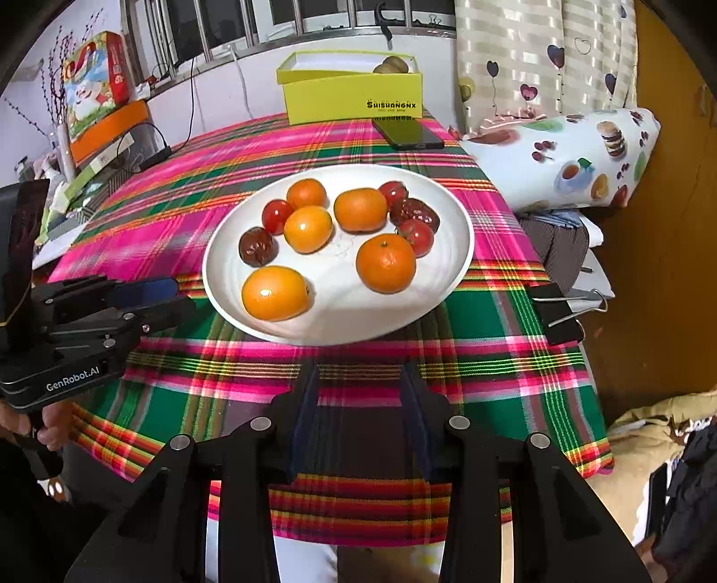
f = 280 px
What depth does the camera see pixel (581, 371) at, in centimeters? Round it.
12 cm

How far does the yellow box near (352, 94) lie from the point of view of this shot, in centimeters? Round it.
42 cm

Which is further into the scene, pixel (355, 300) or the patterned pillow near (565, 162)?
the patterned pillow near (565, 162)

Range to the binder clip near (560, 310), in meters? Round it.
0.15 m

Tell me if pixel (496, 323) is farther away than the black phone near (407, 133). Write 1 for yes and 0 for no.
0

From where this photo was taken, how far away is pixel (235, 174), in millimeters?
333 mm

